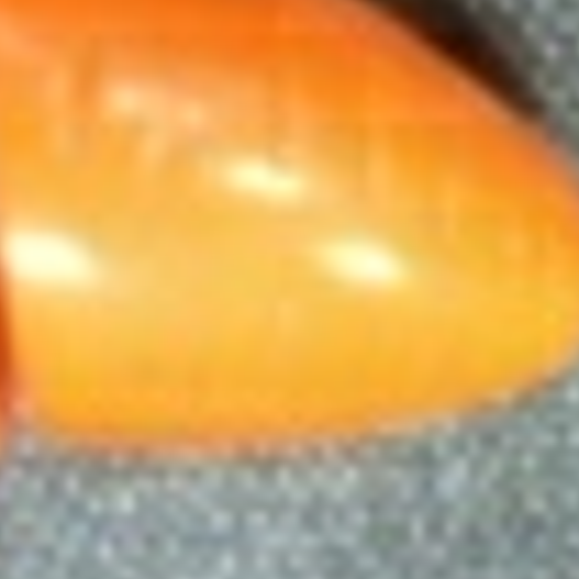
<question>am i right that the surface at (38, 239) is further from camera than the surface at (551, 72)</question>
<answer>No.</answer>
<question>am i right that the surface at (72, 540) is further from camera than the surface at (27, 5)</question>
<answer>Yes.</answer>
<question>depth of the surface at (283, 128)</question>
<answer>3.7 inches.</answer>
<question>Range to the surface at (339, 183)?</question>
<answer>3.7 inches.</answer>
<question>Judge whether the surface at (105, 183) lies more than 1.5 inches away from the camera.</question>
<answer>Yes.</answer>
<question>Distance of the surface at (72, 540) relative to the surface at (27, 5)?</question>
<answer>2.0 inches.</answer>
<question>Between the surface at (339, 183) and the surface at (105, 183), what's the distance?</question>
<answer>0.5 inches.</answer>
